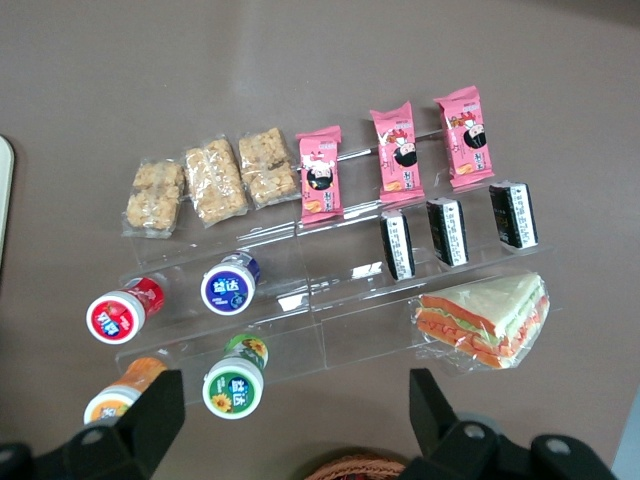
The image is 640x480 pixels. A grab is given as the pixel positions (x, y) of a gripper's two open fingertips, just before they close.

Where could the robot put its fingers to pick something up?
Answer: [[205, 262], [259, 303]]

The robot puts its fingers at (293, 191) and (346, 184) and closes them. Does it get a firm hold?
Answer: Yes

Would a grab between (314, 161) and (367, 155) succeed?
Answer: No

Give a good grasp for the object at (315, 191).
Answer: [[294, 181], [344, 176]]

